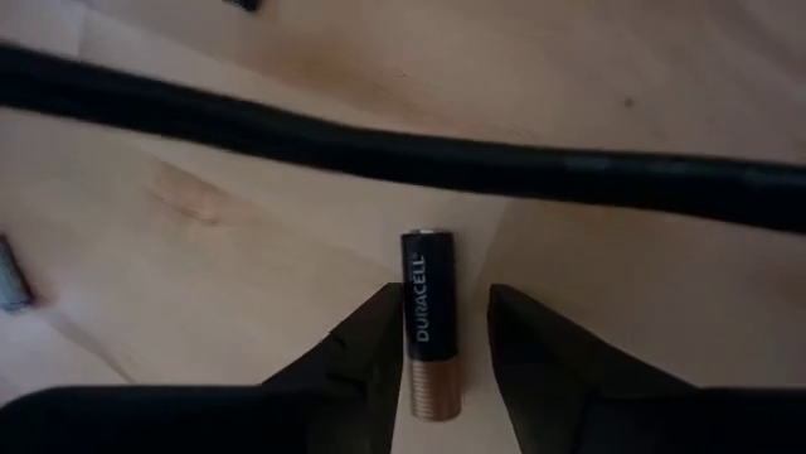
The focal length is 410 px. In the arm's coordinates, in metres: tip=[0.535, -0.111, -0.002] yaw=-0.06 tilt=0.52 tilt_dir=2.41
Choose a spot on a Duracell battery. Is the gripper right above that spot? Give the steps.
Duracell battery: pixel (430, 276)
Spot straight below the gripper: (443, 302)
Offset right in the picture ≈ 0.004 m
Offset up in the picture ≈ 0.009 m
Picture right, in the arm's axes = (cos(yaw), sin(yaw)) = (cos(-0.06), sin(-0.06)) = (0.998, -0.060)
Picture up, in the arm's axes = (-sin(yaw), cos(yaw)) = (0.060, 0.998)
Move = offset right * picture right + offset up * picture up = 0.004 * (0.998, -0.060) + 0.009 * (0.060, 0.998) = (0.005, 0.009) m
Target = tip + move = (0.535, -0.111) + (0.005, 0.009) = (0.540, -0.102) m
Distance to move = sqrt(0.005^2 + 0.009^2) = 0.010 m
Lined up (within 0.02 m)? 0.010 < 0.02, so yes
